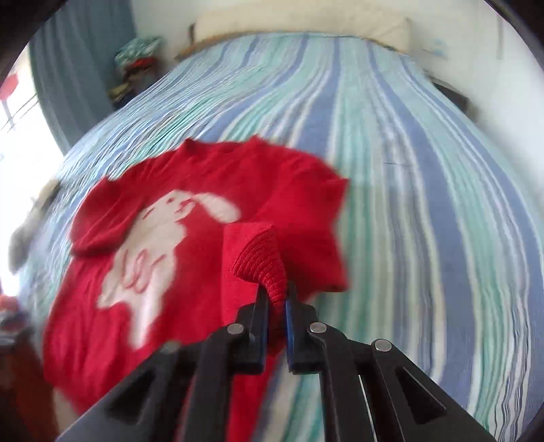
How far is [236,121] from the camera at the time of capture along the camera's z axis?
356 millimetres

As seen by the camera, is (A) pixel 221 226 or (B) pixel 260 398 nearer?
(B) pixel 260 398

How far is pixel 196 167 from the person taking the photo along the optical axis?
27.9cm

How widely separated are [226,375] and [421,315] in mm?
181

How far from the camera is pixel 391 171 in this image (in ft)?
0.81

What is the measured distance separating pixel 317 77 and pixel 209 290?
787 mm

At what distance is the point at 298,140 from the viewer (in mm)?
291

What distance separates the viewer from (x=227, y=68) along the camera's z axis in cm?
86.1

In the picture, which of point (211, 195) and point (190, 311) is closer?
point (190, 311)

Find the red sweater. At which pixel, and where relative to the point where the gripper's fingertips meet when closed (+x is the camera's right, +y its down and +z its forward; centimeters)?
(190, 258), offset (-8.3, -1.2, 6.4)

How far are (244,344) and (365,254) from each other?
158 mm

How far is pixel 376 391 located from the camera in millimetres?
47

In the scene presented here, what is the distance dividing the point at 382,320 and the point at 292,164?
0.665ft

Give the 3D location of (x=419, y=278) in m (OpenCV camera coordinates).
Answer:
(0.145, 0.045, 0.168)

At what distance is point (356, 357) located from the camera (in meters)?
0.06

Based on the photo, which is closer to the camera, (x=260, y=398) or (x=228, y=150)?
(x=260, y=398)

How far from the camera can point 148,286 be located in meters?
0.18

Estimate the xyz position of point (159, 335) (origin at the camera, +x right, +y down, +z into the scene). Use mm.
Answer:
(-102, 90, 150)

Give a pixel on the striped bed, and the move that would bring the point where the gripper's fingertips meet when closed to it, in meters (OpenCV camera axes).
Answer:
(425, 204), offset (0.189, -0.073, 0.082)
